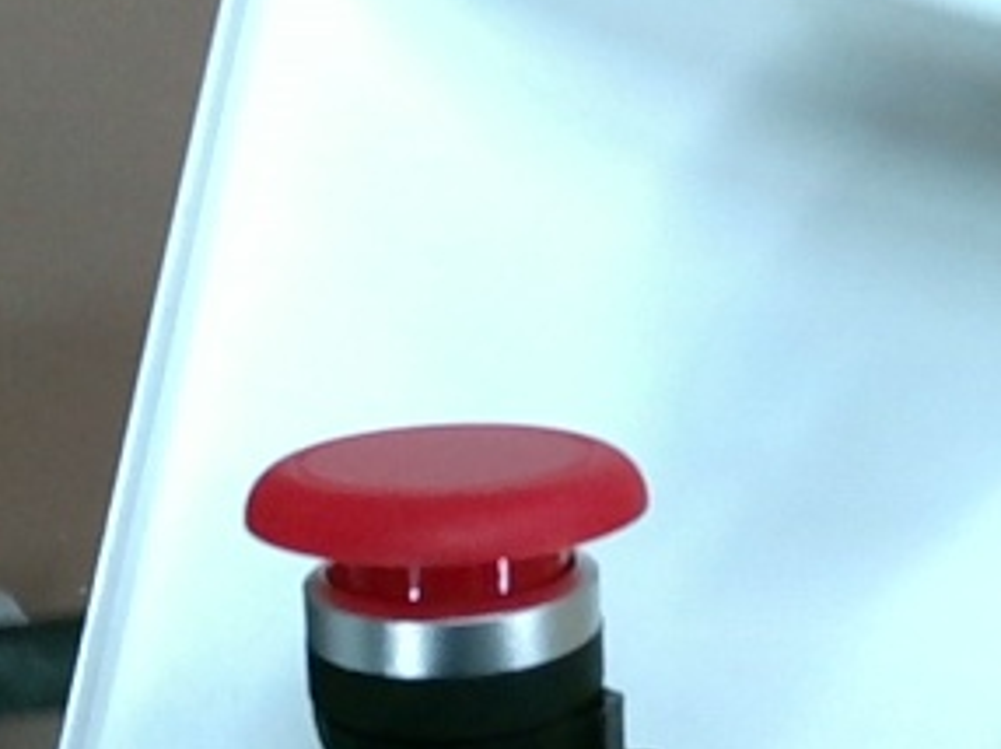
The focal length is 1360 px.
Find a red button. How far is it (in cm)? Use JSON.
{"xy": [449, 498], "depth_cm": 12.8}
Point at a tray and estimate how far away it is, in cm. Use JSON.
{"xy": [908, 253], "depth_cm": 23.3}
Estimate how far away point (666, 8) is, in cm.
20.8
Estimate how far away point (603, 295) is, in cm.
23.1
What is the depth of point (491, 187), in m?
0.221
